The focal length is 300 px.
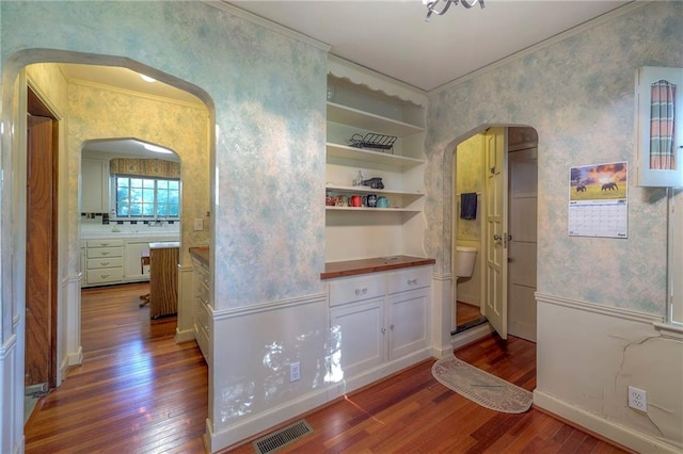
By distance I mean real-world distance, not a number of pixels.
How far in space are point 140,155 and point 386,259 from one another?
5.87 m

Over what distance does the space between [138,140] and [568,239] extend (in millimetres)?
3803

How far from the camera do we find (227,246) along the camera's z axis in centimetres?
176

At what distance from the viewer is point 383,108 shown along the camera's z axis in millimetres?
3039

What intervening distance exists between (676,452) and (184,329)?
3.84 metres

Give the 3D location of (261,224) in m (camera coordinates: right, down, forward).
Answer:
(-0.51, -0.02, 1.89)

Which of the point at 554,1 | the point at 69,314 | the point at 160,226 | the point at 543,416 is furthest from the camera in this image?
the point at 160,226

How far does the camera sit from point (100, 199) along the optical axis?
5.73 meters

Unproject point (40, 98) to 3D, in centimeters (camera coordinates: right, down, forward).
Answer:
(-197, -84, 193)

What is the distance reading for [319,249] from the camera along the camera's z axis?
2.15 m

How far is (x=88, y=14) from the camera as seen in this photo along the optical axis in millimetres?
1396

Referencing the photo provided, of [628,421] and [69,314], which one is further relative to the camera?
[69,314]

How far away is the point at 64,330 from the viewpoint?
2.53 metres

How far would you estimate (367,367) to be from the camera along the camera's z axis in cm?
241

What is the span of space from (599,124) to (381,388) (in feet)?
7.77

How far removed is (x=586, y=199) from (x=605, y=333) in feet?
2.73

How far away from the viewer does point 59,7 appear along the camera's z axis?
52.9 inches

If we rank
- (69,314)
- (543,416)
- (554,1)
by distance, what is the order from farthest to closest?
1. (69,314)
2. (543,416)
3. (554,1)

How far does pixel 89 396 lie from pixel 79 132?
2210 mm

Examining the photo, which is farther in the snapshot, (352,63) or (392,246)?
(392,246)

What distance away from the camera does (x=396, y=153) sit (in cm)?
315

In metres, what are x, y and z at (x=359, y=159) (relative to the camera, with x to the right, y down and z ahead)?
(0.17, -0.66, 2.86)

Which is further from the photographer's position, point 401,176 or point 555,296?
point 401,176
